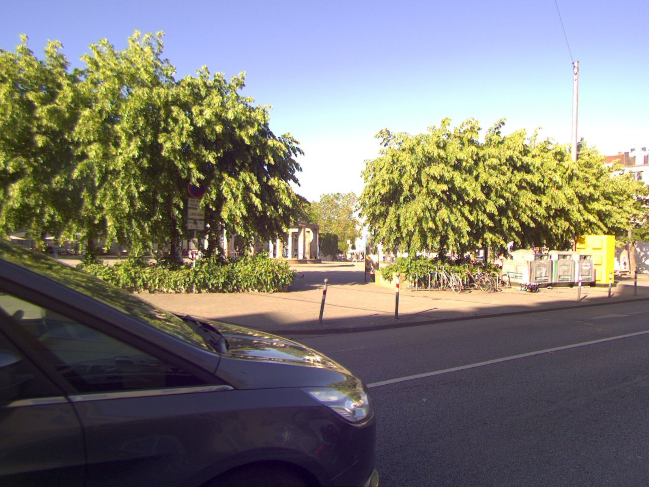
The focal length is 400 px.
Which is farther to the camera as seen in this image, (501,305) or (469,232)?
(469,232)

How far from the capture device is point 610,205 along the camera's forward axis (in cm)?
2002

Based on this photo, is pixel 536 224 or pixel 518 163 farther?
pixel 536 224

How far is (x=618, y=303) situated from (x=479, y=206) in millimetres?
5796

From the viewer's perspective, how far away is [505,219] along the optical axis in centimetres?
1753

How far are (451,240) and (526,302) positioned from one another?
4315 mm

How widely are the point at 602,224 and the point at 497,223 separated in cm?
736

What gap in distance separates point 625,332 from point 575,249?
12904 mm

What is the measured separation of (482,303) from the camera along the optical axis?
11.6m

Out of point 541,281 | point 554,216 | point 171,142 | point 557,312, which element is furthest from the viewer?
point 554,216

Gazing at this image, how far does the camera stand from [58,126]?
11731mm

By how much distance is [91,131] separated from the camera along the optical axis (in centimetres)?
1171

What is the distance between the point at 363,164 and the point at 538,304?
8926 millimetres

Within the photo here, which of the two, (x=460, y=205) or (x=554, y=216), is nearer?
(x=460, y=205)

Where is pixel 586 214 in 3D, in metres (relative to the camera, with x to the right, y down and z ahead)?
(12.86, -1.35, 18.99)

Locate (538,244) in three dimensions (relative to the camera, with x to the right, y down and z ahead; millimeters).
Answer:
(10952, 45, 19906)

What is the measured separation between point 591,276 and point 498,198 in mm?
7573

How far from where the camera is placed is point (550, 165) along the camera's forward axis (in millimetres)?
18270

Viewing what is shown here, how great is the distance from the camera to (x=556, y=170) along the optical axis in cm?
1793

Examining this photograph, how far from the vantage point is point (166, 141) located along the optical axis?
1184cm

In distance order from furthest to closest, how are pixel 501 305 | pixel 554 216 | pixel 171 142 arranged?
1. pixel 554 216
2. pixel 171 142
3. pixel 501 305

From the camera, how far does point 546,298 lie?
13.2m

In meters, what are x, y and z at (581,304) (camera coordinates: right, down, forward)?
(8.25, 1.86, 12.40)
